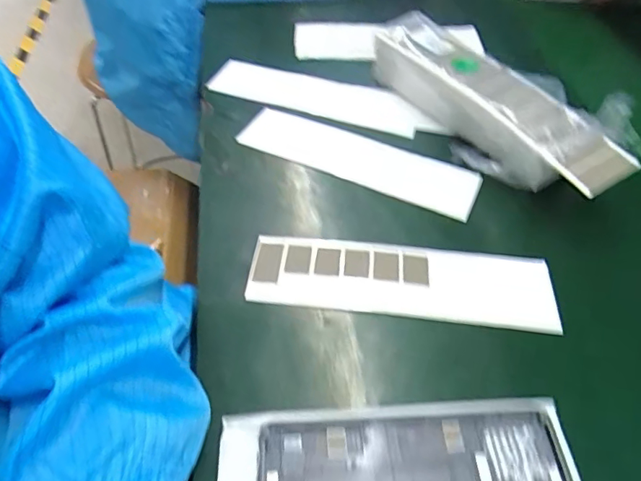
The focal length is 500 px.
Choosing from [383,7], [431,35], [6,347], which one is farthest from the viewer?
[383,7]

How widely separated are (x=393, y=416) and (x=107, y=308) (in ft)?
0.559

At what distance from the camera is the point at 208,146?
1.529ft

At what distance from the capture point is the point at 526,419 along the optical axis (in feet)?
0.956

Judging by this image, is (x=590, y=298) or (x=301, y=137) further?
(x=301, y=137)

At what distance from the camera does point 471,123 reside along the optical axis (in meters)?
0.448

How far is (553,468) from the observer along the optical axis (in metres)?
0.277

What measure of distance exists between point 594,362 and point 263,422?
22.1 cm

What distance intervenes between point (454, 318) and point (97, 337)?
223 millimetres

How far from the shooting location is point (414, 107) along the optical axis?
513mm

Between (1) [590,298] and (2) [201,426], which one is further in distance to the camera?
(1) [590,298]

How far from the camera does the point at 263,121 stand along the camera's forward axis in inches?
19.31

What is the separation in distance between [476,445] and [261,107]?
364mm

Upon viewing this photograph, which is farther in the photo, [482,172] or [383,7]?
[383,7]

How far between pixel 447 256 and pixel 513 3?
0.509 metres

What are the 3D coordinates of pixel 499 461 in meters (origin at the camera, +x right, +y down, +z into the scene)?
(0.099, 0.123, 0.278)

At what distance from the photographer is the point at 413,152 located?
1.517 feet

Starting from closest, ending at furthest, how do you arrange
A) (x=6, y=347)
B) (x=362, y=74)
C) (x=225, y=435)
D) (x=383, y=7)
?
(x=6, y=347) < (x=225, y=435) < (x=362, y=74) < (x=383, y=7)

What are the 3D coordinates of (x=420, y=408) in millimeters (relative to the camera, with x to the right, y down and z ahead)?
(59, 99, 294)

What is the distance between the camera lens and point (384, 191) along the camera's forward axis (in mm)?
430

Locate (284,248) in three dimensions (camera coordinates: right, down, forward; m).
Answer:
(-0.027, 0.006, 0.384)

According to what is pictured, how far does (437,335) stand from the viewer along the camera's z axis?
1.111 feet

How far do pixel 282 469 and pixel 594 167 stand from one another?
12.19 inches
